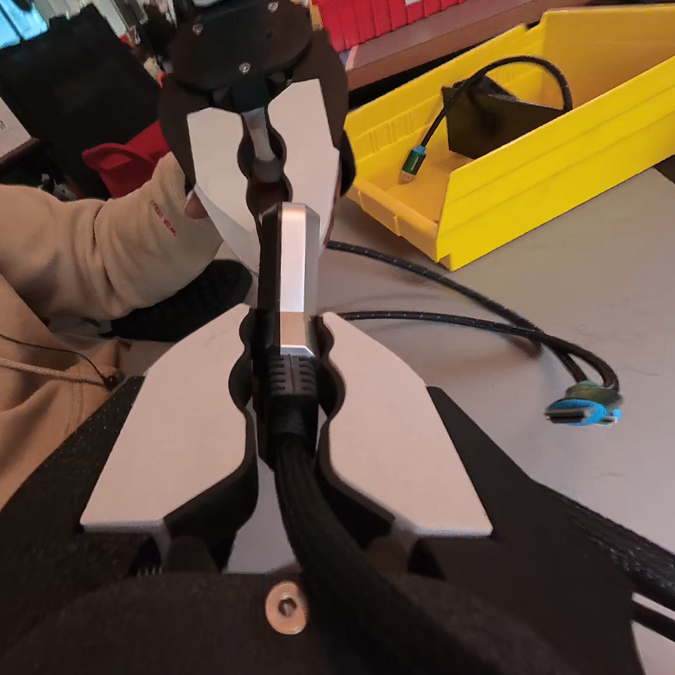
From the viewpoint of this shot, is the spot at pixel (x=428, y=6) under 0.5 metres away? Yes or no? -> no
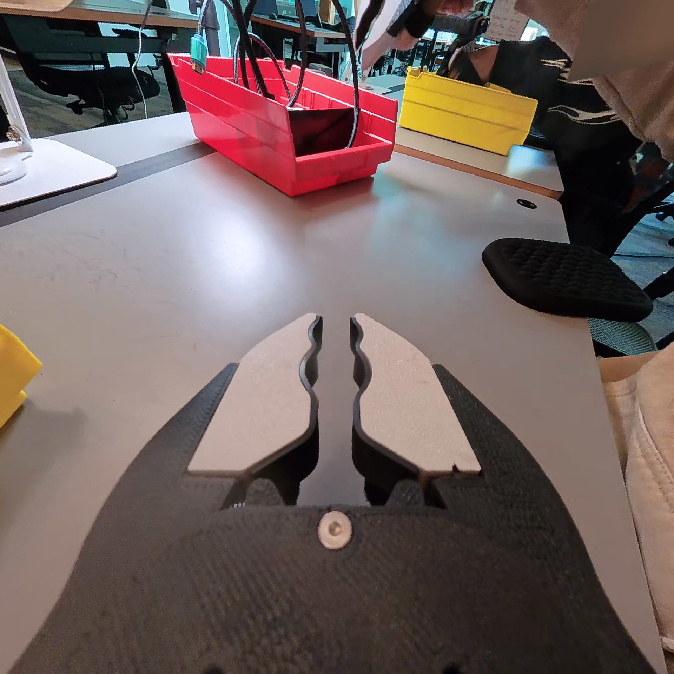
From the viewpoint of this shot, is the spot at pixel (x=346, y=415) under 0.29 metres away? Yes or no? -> yes
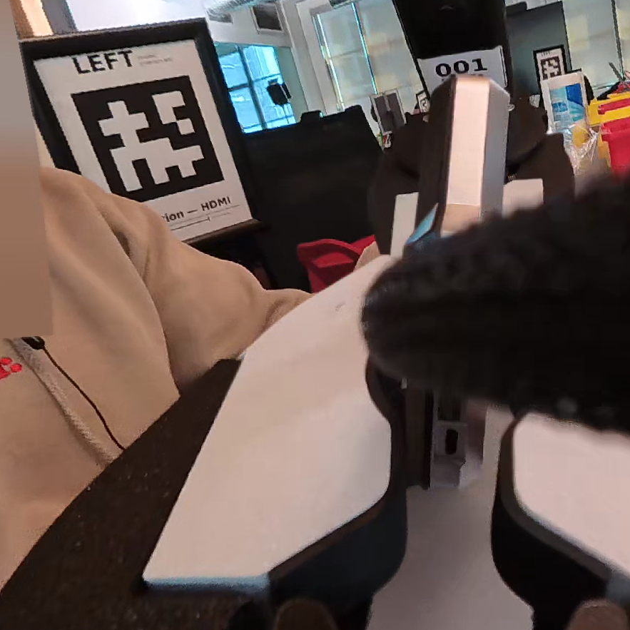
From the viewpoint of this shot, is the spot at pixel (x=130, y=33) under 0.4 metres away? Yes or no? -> no
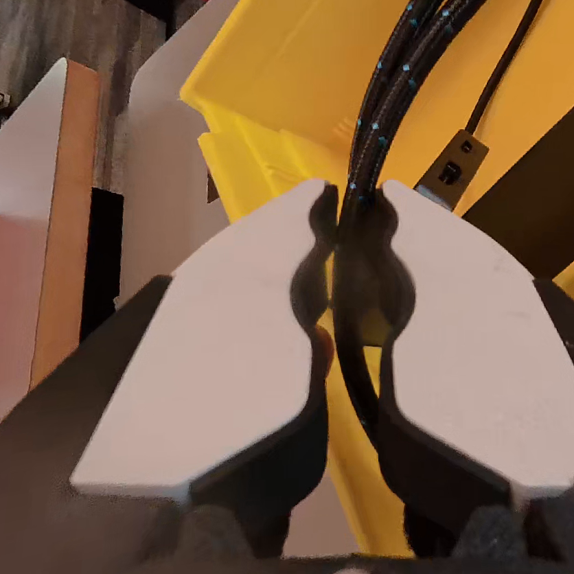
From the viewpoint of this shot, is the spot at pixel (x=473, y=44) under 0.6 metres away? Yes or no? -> yes
